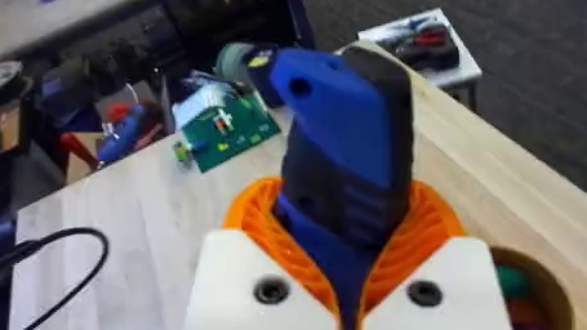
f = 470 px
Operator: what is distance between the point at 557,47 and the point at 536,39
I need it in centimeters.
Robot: about 14.8 cm
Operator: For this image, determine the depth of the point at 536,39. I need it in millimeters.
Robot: about 2568 mm
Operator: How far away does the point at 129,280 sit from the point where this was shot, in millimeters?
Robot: about 757 mm
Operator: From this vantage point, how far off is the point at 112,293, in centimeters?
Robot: about 74.7 cm
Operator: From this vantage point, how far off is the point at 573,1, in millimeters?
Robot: about 2735 mm
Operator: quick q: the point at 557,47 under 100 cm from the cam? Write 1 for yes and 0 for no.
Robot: 0
